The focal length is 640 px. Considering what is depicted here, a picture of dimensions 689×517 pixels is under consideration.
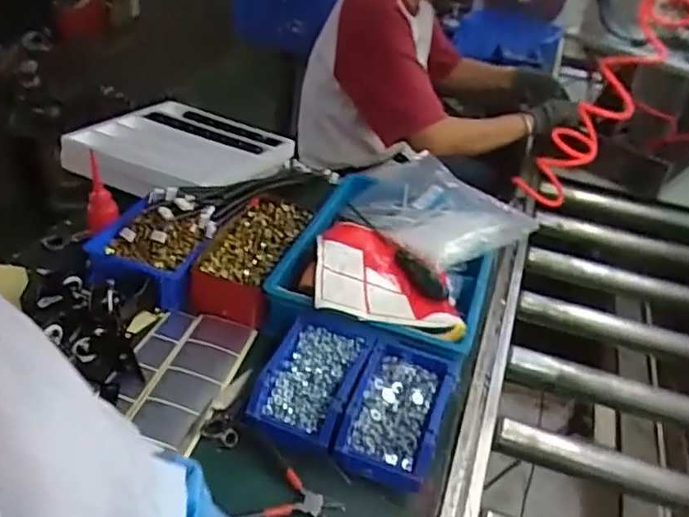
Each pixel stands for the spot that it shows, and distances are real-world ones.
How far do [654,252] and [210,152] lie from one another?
86.2 centimetres

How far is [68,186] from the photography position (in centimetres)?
214.6

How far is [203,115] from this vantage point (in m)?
1.248

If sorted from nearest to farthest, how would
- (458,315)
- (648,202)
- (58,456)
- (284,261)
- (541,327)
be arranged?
(58,456) → (458,315) → (284,261) → (541,327) → (648,202)

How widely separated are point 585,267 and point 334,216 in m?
0.492

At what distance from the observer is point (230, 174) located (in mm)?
1146

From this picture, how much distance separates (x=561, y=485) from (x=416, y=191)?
592 mm

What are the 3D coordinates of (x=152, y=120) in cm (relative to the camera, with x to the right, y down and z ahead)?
(-37.1, -26.6, 122.3)

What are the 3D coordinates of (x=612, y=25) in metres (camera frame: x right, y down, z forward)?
(0.560, -0.487, 1.346)

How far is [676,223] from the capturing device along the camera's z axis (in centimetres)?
133.3

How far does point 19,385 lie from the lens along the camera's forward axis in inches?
8.14

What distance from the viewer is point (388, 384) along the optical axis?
768mm

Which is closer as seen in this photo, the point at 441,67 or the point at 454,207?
the point at 454,207

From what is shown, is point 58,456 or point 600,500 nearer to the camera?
point 58,456

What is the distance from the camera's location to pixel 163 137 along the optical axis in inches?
46.15

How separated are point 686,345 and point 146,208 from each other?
88.2 centimetres

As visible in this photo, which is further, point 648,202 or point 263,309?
point 648,202

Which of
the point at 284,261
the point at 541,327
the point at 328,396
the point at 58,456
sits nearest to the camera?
the point at 58,456

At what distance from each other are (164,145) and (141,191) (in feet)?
0.513

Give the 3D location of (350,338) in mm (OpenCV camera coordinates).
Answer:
(7, 101, 801)

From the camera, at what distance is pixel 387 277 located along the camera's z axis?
0.904m

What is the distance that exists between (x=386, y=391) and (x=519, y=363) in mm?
286

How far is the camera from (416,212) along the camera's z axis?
100.6 cm
